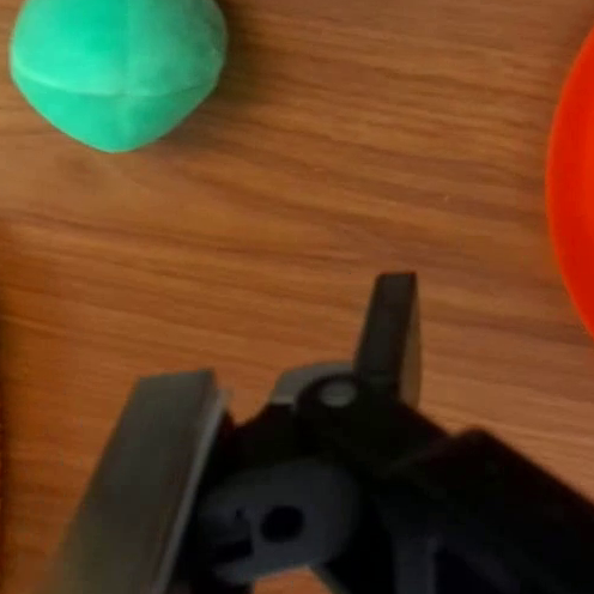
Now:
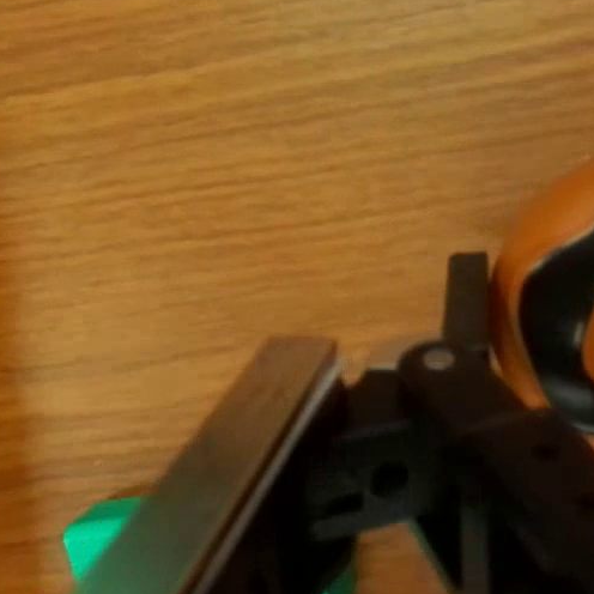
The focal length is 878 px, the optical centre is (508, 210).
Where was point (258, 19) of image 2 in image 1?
[245, 322]
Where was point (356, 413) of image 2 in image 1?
on the gripper
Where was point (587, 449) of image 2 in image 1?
on the gripper
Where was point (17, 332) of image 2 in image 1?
[66, 422]
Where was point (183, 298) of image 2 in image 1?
hidden
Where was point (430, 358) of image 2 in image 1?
on the gripper
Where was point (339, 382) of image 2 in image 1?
on the gripper
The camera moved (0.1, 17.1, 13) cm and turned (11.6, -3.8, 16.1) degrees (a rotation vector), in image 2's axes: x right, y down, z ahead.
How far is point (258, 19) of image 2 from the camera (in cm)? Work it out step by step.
In image 1: (245, 322)
Lens distortion: small
Without the rotation = (245, 322) rotated by (-11.6, 3.8, -16.1) degrees = (362, 569)
Disparity in y = 569 - 19 = 550 px
Pixels from centre = 569 - 210 = 359 px
Depth = (focal length * move down - pixels from centre * move ahead) / disparity = (878 * 17.1 - 359 * 13) / 550 = (15013.8 - 4667) / 550 = 10346.8 / 550 = 18.8 cm
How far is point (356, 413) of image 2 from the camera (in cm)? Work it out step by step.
In image 1: it moves with the camera, so can't triangulate
Depth ≈ 11.7 cm
